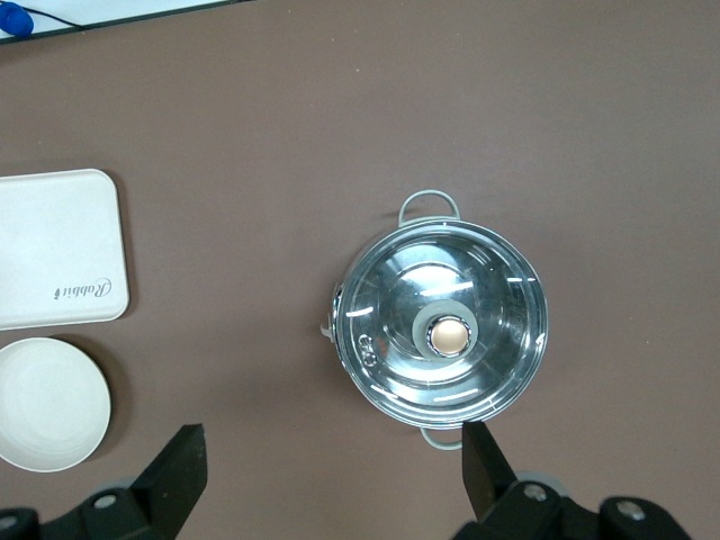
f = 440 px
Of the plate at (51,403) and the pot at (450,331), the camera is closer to the pot.
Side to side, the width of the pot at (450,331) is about 247 millimetres.
